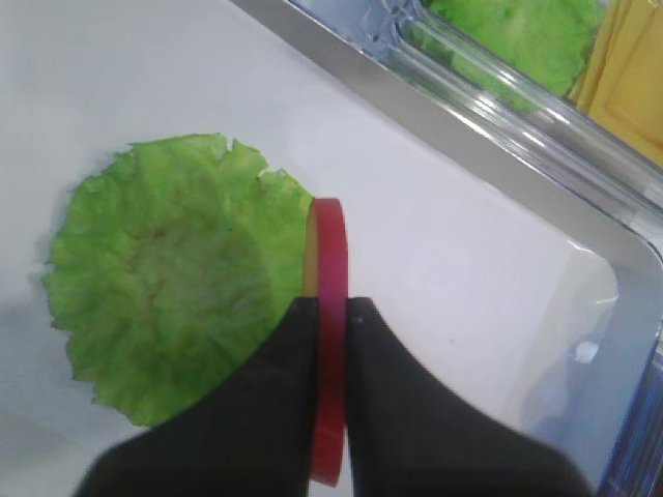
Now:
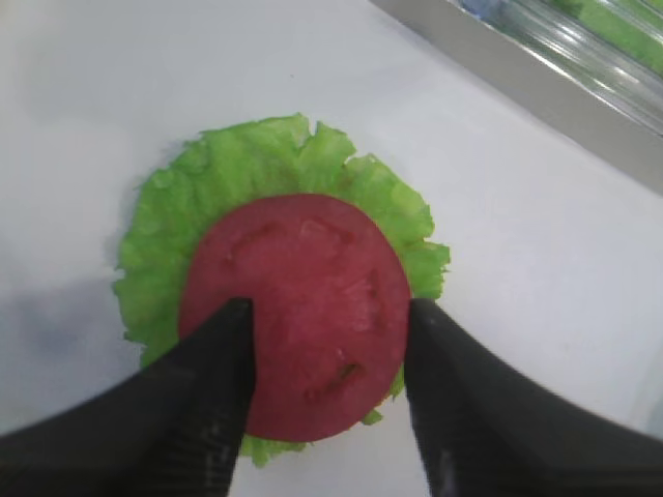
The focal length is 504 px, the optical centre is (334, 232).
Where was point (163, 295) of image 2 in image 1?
[90, 287]
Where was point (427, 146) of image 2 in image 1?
[334, 165]
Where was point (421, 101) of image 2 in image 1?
[329, 127]
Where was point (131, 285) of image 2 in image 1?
[60, 278]
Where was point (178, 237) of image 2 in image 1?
[106, 236]
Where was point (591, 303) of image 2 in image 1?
[470, 301]
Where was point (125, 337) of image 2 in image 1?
[52, 325]
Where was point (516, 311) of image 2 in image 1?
[407, 307]
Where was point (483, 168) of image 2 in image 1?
[381, 185]
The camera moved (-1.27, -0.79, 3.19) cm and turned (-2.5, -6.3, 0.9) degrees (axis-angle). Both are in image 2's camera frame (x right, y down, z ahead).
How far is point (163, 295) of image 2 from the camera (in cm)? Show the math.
Match in image 1: (90, 287)
Lens distortion: small
Corrected for the turn = (90, 287) rotated by (2.5, 6.3, -0.9) degrees = (157, 266)
Shift in y = 266 - 295 = -29 px
Pixels from centre = 266 - 232 = 34 px
Depth = (focal length × move down - pixels from centre × move ahead) / shift = (504 × (-0.79) - 34 × 3.19) / (-29) = (-398.16 - 108.46) / (-29) = -506.62 / (-29) = 17.5 cm
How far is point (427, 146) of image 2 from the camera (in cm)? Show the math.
Match in image 1: (334, 165)
Lens distortion: small
Corrected for the turn = (334, 165) rotated by (2.5, 6.3, -0.9) degrees = (389, 142)
Shift in x = 389 - 427 = -38 px
Pixels from centre = 389 - 334 = 55 px
Depth = (focal length × move right - pixels from centre × move ahead) / shift = (504 × (-1.27) - 55 × 3.19) / (-38) = (-640.08 - 175.45) / (-38) = -815.53 / (-38) = 21.5 cm
